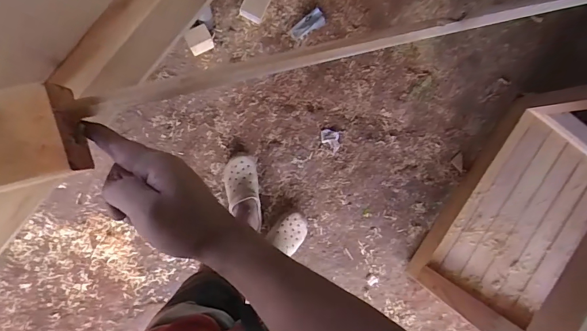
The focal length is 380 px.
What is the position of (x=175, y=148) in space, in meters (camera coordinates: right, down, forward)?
(-0.381, -0.055, 1.214)

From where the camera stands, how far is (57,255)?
121.7 centimetres

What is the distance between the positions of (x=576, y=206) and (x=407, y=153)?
1.766 feet

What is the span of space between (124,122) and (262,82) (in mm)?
461

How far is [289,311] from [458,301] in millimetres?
831

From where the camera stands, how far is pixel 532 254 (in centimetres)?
122.4

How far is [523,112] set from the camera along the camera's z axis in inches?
46.36

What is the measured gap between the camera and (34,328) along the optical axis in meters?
1.212

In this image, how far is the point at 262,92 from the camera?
1244mm

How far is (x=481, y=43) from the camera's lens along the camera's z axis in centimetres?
123.2

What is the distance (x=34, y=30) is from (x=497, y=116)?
4.180 ft

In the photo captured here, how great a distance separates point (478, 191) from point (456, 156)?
0.136 m

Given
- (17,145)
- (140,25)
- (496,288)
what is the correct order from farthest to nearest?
(496,288) → (140,25) → (17,145)

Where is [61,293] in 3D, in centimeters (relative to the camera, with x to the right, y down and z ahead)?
(-75.7, 41.7, 122.3)

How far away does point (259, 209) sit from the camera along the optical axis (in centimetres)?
121.3

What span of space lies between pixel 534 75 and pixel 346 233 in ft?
2.618

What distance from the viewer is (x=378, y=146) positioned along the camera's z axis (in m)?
1.257

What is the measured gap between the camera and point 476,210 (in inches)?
47.29

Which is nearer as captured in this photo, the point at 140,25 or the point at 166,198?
the point at 166,198

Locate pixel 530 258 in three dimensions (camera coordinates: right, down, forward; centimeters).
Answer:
(77.4, 30.4, 122.6)

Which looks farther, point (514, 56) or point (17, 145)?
point (514, 56)

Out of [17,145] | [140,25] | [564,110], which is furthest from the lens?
[564,110]
